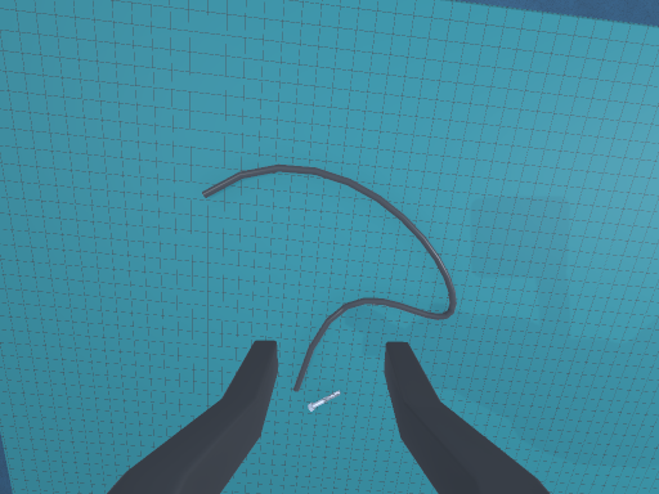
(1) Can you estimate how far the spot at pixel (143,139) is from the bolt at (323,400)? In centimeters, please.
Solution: 19.5cm
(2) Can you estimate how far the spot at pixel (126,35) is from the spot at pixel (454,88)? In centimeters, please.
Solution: 17.3cm
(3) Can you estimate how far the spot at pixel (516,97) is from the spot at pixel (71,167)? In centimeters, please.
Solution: 25.0cm
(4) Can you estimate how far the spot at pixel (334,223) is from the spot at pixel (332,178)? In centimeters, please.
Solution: 2.6cm
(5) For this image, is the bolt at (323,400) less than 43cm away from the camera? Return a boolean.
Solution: true
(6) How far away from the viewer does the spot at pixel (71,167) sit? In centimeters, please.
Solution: 16.0cm
